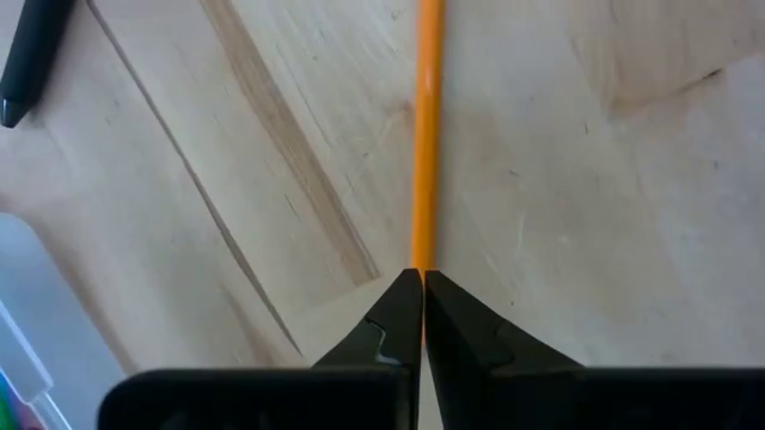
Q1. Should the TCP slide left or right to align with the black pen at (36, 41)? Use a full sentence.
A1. The black pen at (36, 41) is positioned to the gripper's left.

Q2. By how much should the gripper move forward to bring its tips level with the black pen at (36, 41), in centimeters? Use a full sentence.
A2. Counting only the direction the gripper points, the black pen at (36, 41) is ahead of the jaw tips by 4.8 cm.

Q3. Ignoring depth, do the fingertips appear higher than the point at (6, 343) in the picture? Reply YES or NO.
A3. YES.

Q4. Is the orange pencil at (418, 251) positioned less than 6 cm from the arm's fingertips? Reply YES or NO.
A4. YES

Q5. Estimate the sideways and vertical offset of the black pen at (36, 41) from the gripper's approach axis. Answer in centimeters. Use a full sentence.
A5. To center the black pen at (36, 41) on the tool axis, the gripper moves 13.1 cm to the left and 6.8 cm up.

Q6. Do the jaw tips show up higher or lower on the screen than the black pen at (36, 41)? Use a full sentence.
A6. The jaw tips are lower in the picture.

